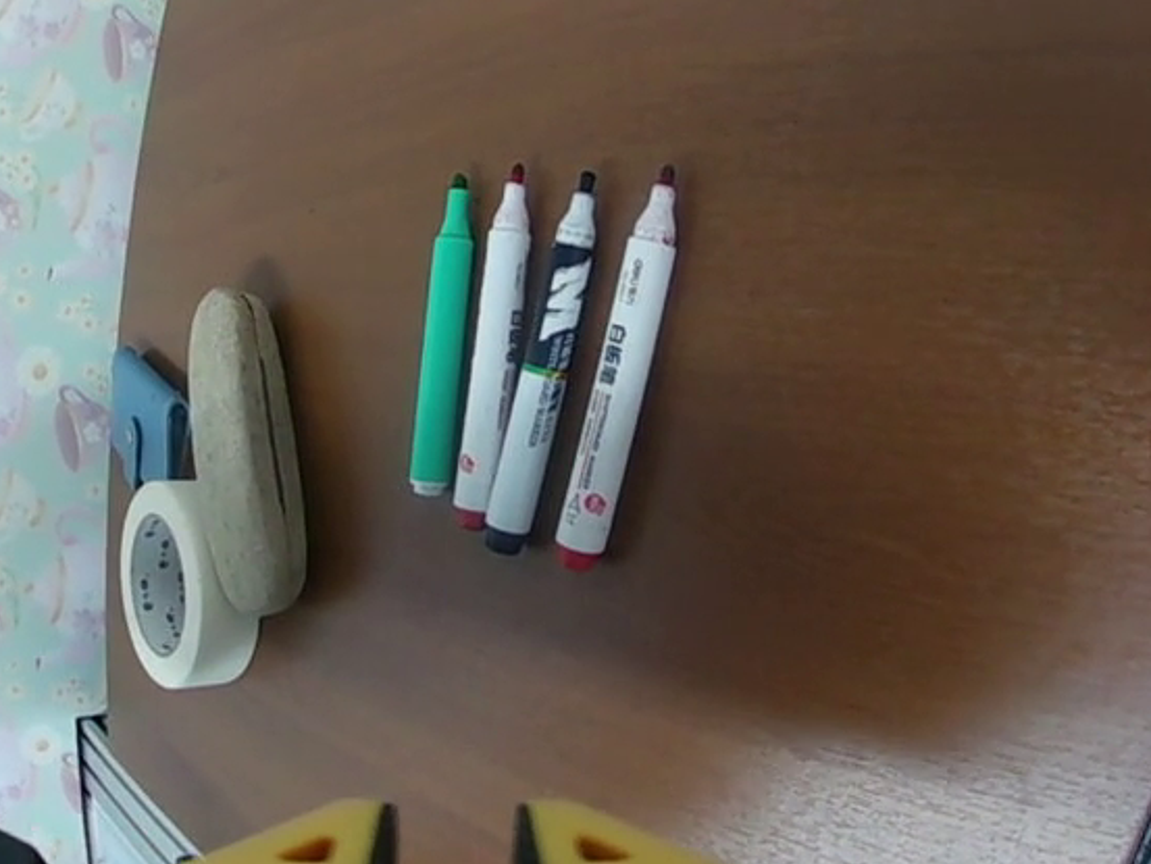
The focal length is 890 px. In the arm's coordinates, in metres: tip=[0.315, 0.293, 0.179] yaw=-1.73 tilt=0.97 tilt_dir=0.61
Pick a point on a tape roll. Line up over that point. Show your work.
Tape roll: at (194, 642)
Where the gripper would land: (931, 629)
Error right in the image ≈ -0.347 m
Error up in the image ≈ -0.029 m
Image right, in the arm's axes = (cos(yaw), sin(yaw)) = (cos(-1.73), sin(-1.73)) = (-0.159, -0.987)
Image up, in the arm's axes = (-sin(yaw), cos(yaw)) = (0.987, -0.159)
Move = error right × image right + error up × image up = -0.347 × (-0.159, -0.987) + (-0.029) × (0.987, -0.159) = (0.027, 0.347) m
Goal = tip + move = (0.315, 0.293) + (0.027, 0.347) = (0.342, 0.640) m
Length of the move = √(0.027² + 0.347²) = 0.348 m
Lined up before the move (within 0.02 m)? 0.348 ≥ 0.02, so no
